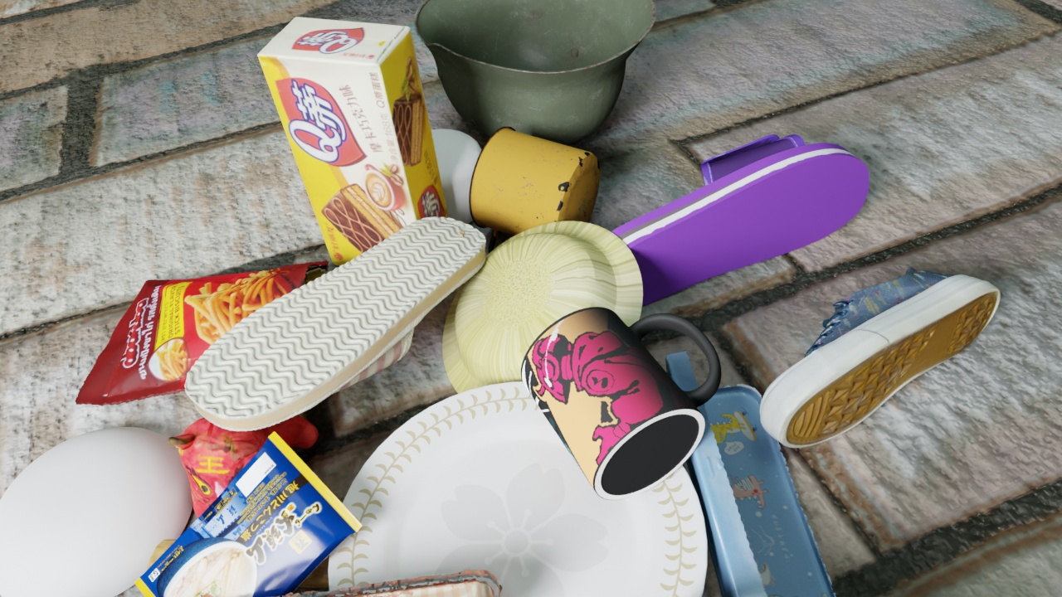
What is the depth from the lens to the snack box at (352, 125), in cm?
67.1
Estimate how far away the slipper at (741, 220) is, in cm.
69.4
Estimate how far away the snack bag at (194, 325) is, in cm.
67.8
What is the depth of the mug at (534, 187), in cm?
72.8
